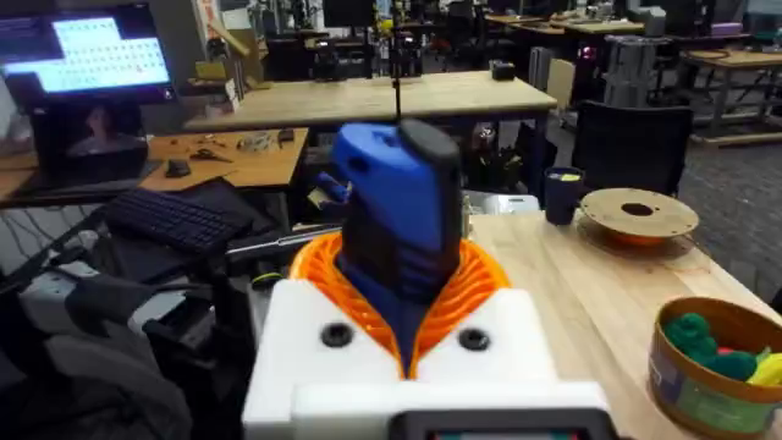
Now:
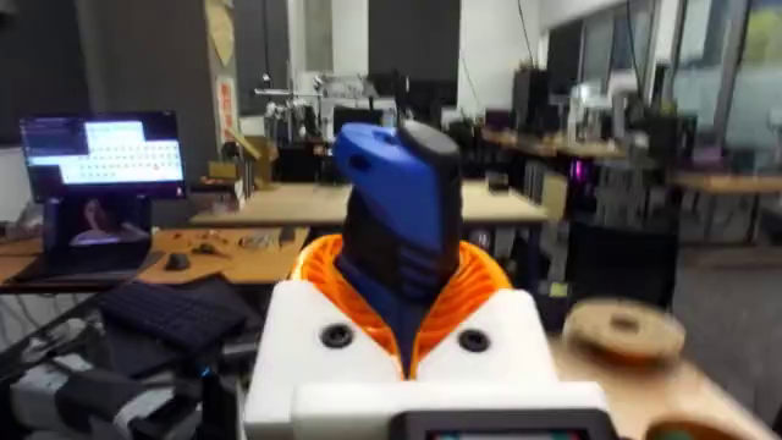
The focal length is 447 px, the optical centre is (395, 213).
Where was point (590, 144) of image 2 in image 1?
[602, 20]
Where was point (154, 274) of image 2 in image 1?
[155, 182]
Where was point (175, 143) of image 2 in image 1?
[154, 41]
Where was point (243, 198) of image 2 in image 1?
[236, 99]
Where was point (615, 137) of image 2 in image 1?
[629, 11]
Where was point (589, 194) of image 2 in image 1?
[598, 73]
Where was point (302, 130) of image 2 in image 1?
[290, 21]
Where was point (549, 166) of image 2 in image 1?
[555, 50]
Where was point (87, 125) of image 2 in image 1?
[55, 25]
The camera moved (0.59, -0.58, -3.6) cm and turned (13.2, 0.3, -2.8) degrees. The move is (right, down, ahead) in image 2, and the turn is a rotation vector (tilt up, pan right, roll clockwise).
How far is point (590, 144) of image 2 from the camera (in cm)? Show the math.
Match in image 1: (602, 20)
Lens distortion: small
Corrected for the turn = (602, 20) rotated by (-13.2, -0.3, 2.8) degrees = (592, 143)
Disparity in x = 592 - 590 = 2 px, too small to triangulate
Estimated depth ≈ 462.5 cm
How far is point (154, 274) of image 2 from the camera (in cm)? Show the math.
Match in image 1: (155, 182)
Lens distortion: small
Corrected for the turn = (155, 182) rotated by (-13.2, -0.3, 2.8) degrees = (149, 274)
Disparity in x = 149 - 154 = -5 px, too small to triangulate
Estimated depth ≈ 153.0 cm
